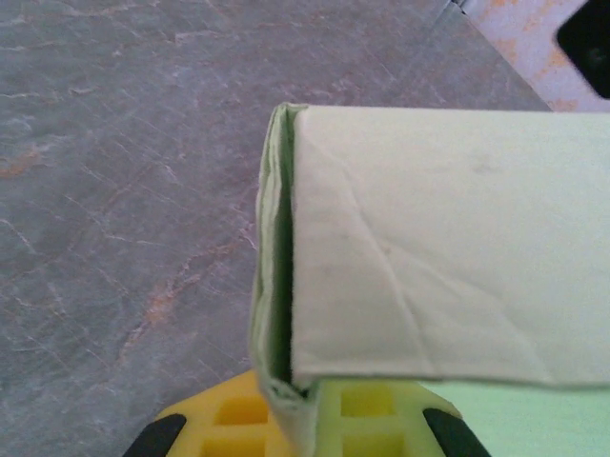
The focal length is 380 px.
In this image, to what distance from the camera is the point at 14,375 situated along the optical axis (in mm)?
143

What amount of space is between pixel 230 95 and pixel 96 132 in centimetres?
9.6

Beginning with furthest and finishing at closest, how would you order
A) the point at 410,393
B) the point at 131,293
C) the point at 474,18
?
1. the point at 474,18
2. the point at 131,293
3. the point at 410,393

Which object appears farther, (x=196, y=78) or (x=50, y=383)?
(x=196, y=78)

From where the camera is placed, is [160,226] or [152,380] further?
[160,226]

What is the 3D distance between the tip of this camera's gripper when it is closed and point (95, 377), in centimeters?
10.7

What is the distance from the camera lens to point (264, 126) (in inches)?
10.47

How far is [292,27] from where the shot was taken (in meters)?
0.348

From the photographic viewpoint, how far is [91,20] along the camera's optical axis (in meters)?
0.252

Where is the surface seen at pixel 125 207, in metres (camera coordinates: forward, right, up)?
(0.195, -0.091, 0.012)

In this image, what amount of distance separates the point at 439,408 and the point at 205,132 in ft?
0.716

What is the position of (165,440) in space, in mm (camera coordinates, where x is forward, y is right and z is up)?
(57, -21, -32)

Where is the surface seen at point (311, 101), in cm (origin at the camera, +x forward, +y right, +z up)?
(30.2, 0.9, 10.3)

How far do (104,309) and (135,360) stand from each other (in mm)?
27

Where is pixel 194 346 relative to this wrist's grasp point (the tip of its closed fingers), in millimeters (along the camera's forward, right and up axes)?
(80, -50, -20)

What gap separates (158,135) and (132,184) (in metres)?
0.040

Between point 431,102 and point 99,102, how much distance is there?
303 mm

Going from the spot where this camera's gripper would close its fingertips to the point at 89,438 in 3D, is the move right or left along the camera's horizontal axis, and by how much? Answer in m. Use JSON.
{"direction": "left", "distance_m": 0.082}

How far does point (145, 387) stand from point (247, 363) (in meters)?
0.046

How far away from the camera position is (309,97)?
304 mm

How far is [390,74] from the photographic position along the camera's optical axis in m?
0.376

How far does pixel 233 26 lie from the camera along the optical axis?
31.3cm

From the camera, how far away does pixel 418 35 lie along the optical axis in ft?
1.494

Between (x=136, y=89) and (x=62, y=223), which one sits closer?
(x=62, y=223)

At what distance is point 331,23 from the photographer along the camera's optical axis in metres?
0.382

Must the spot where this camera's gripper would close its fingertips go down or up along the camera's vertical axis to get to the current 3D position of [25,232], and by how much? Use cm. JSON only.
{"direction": "up", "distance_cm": 3.3}

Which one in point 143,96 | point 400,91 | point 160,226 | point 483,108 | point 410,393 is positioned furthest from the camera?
point 483,108
